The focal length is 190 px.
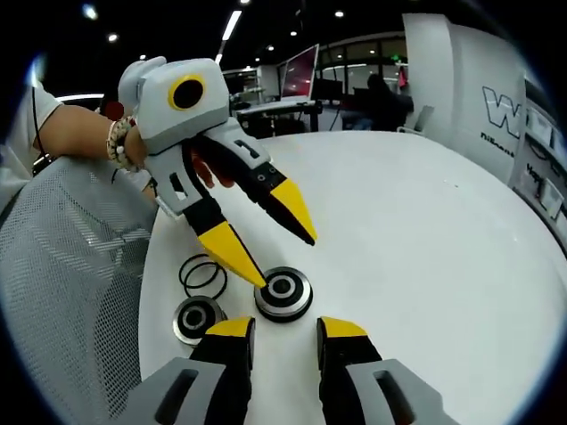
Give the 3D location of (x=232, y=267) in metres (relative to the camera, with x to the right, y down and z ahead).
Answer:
(-0.031, 0.033, 0.107)

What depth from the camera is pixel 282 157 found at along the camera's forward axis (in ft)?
1.310

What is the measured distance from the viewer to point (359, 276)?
148 mm

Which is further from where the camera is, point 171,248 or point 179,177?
point 171,248

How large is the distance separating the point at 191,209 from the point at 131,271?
160 mm

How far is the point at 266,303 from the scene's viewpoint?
11.6cm

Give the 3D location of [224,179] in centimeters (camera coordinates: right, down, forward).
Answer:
(-5.3, -3.0, 16.2)

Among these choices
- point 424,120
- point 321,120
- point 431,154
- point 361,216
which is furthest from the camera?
point 321,120

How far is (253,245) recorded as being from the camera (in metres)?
0.188

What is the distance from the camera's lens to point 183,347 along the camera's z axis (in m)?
0.101

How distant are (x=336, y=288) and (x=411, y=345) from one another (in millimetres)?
82

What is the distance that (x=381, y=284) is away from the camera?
13.9 centimetres

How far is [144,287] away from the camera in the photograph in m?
0.145

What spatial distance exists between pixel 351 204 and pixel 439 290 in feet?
0.502

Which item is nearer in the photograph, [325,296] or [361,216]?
[325,296]

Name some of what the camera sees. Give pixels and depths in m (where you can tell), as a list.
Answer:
- wheel [283, 293]: 0.120 m
- rings [201, 273]

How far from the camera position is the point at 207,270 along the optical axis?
0.537 ft

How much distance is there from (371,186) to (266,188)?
21.5 centimetres
